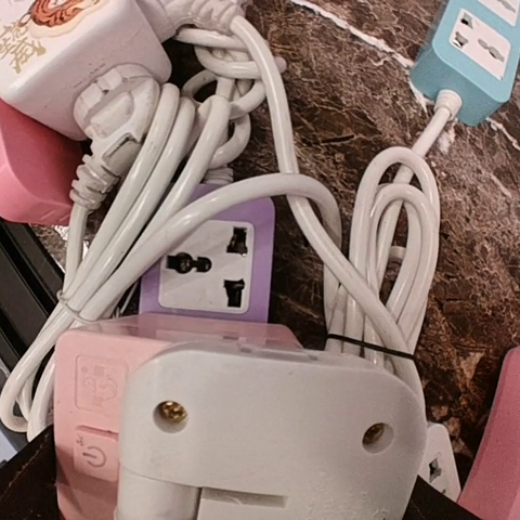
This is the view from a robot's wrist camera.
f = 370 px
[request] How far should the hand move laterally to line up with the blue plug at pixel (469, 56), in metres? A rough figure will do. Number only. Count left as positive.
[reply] -0.13
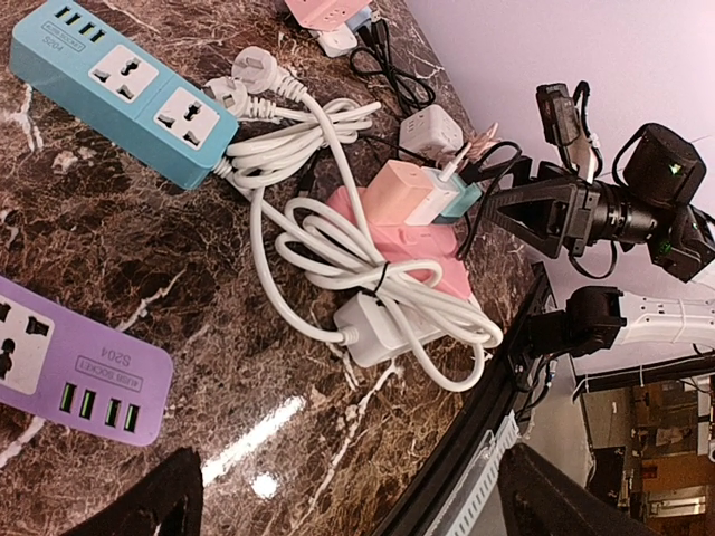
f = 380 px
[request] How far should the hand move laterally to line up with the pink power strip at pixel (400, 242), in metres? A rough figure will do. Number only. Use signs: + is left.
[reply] -0.04
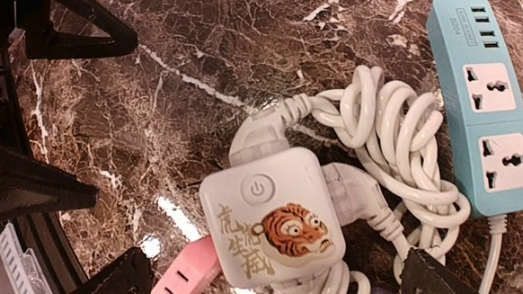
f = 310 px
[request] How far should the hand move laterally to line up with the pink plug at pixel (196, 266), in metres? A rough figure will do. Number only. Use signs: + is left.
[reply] 0.04
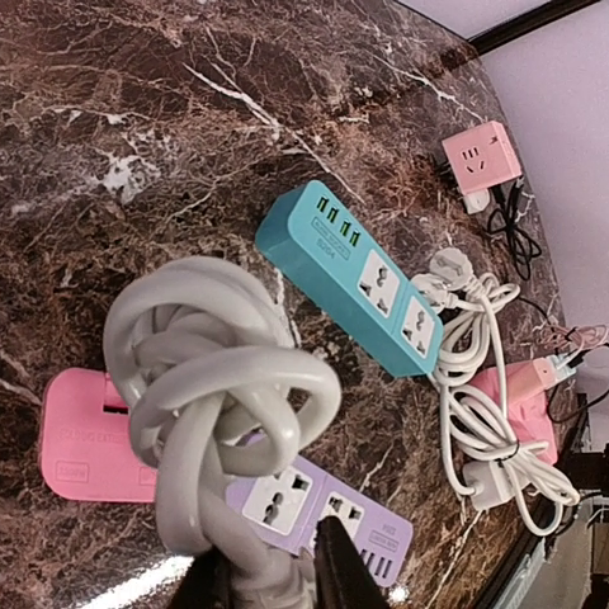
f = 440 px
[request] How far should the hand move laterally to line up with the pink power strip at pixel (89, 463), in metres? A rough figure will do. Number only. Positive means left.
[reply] 0.08
